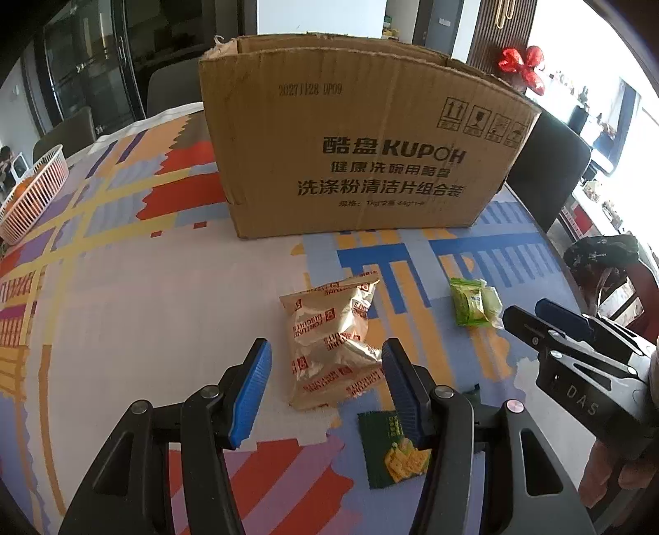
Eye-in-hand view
Q: The gold biscuit bag seen at (x=332, y=342) is how far from the camera (centimeters)? Leave out the unit.
A: 12.9
Q: Depth reading at the open cardboard box seen at (x=363, y=152) (centimeters)? Leave out the unit.
A: 14.4
Q: how much further back is the surface at (x=441, y=382) compared to the dark green snack packet seen at (x=393, y=449)
Answer in centimeters. Leave out the unit.
A: 3.1
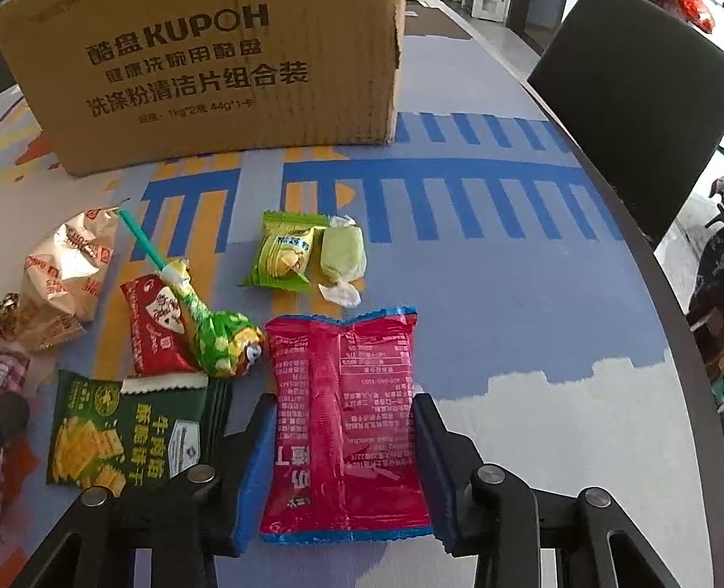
Q: The dark green cracker packet seen at (x=122, y=432) is how far from the camera (centimeters)? Leave out the unit.
A: 10.9
Q: Depth reading at the surface at (x=310, y=84) (centimeters)? Leave out the unit.
A: 17.0
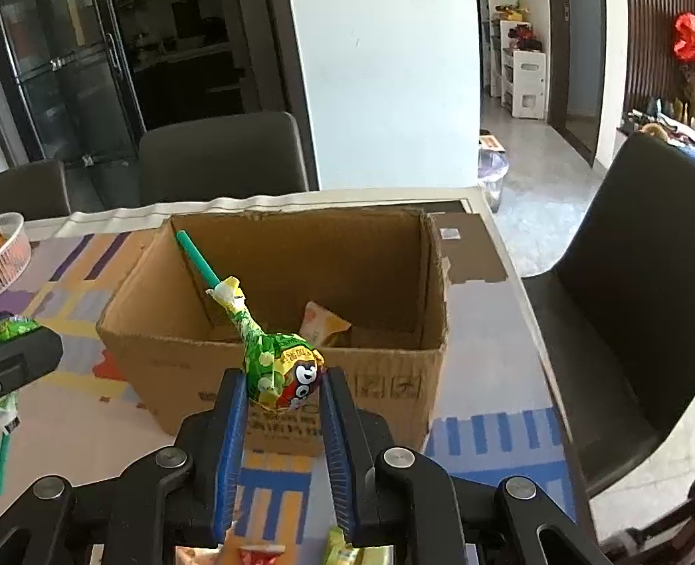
Q: The surface at (x=554, y=130) is how far from the camera (centimeters)? Leave out the unit.
A: 297.3
Q: Depth reading at the box seen at (x=145, y=345) (centimeters)? Leave out the unit.
A: 24.0
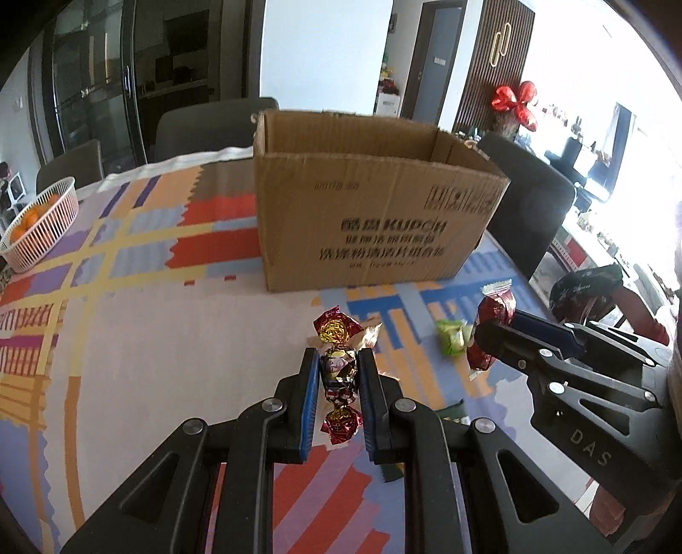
Q: The surface at (x=210, y=195) is how far from the camera (centimeters)? Leave out the unit.
A: 38.6
Q: Depth reading at the surface at (x=507, y=378) (centimeters)? Leave out the unit.
A: 23.0
